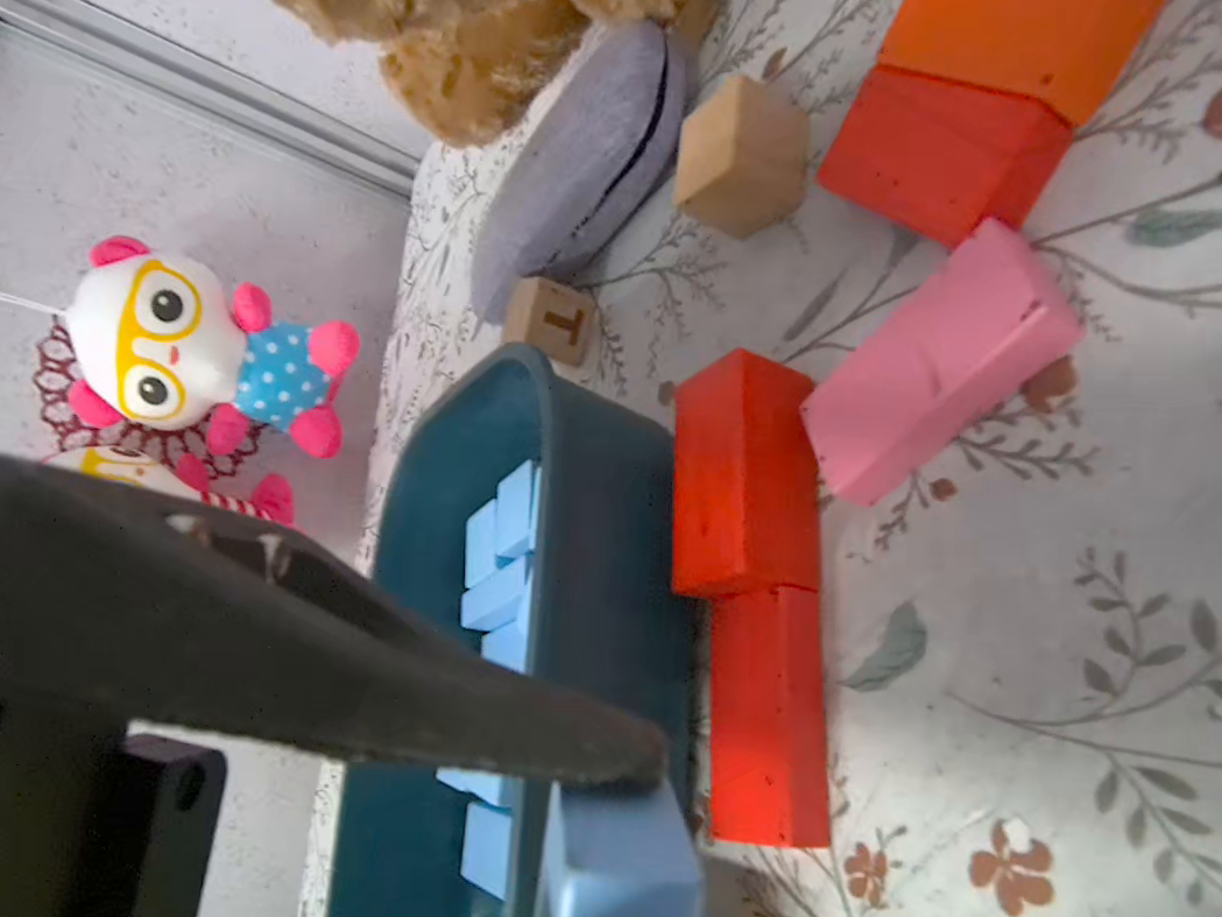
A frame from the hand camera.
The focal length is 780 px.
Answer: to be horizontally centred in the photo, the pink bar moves left.
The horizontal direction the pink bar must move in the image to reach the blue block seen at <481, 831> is left.
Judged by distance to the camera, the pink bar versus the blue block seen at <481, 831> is closer.
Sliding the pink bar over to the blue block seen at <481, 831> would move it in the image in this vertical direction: down.
